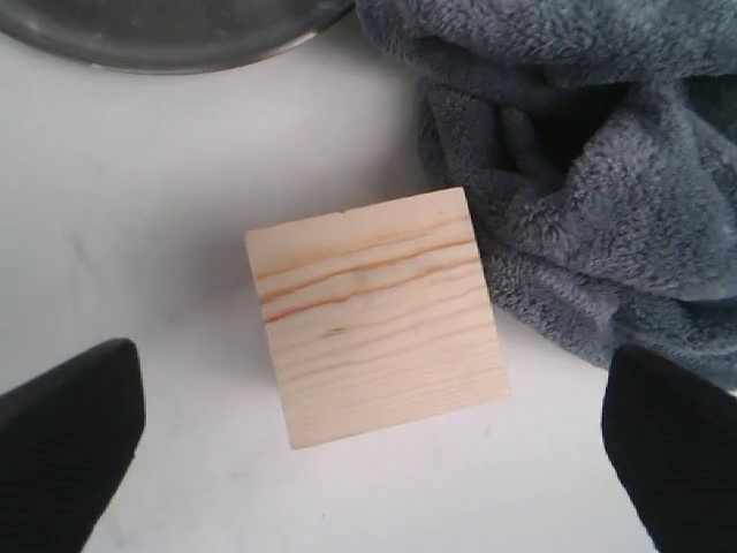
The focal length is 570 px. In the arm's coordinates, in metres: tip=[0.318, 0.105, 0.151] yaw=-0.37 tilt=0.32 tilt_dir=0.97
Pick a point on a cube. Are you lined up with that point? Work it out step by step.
Cube: at (375, 315)
Going straight down, the gripper lands at: (351, 343)
Error right in the image ~ 0.008 m
Error up in the image ~ 0.010 m
Image right, in the arm's axes = (cos(yaw), sin(yaw)) = (cos(-0.37), sin(-0.37)) = (0.932, -0.362)
Image up, in the arm's axes = (-sin(yaw), cos(yaw)) = (0.362, 0.932)
Move = error right * image right + error up * image up = 0.008 * (0.932, -0.362) + 0.010 * (0.362, 0.932) = (0.011, 0.006) m
Target = tip + move = (0.318, 0.105) + (0.011, 0.006) = (0.329, 0.111) m
Distance to move = sqrt(0.011**2 + 0.006**2) = 0.013 m
Lined up (within 0.02 m)? 0.013 < 0.02, so yes
